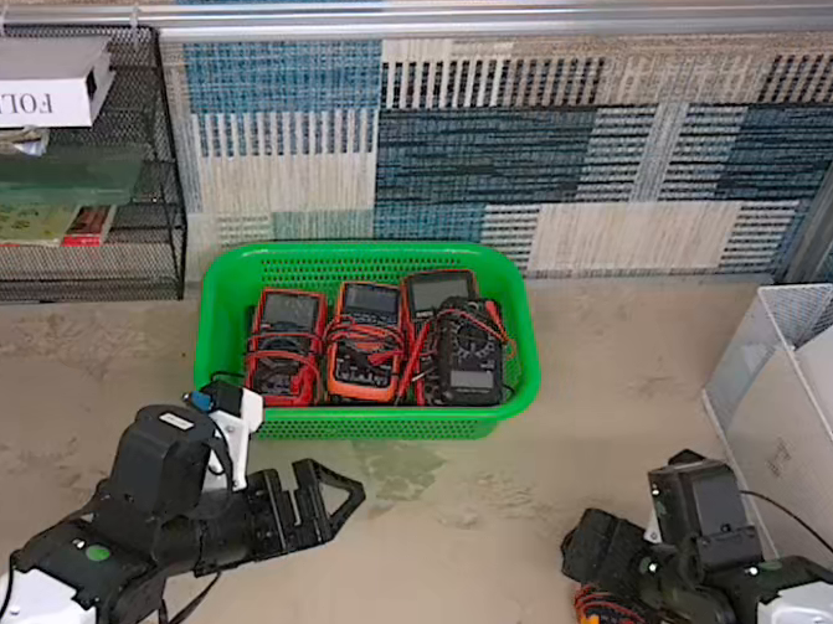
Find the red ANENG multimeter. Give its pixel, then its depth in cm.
(431, 292), 108.5 cm
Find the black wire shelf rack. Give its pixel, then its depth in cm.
(152, 245), 103.4 cm
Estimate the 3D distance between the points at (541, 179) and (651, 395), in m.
0.293
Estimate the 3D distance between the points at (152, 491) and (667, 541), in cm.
41.0
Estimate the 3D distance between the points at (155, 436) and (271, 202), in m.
0.602
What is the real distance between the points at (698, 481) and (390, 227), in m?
0.598
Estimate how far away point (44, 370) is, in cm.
115.9
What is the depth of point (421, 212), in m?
1.191
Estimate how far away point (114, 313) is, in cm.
121.5
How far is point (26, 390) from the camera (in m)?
1.138
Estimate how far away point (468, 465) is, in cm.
105.7
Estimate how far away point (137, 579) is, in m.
0.609
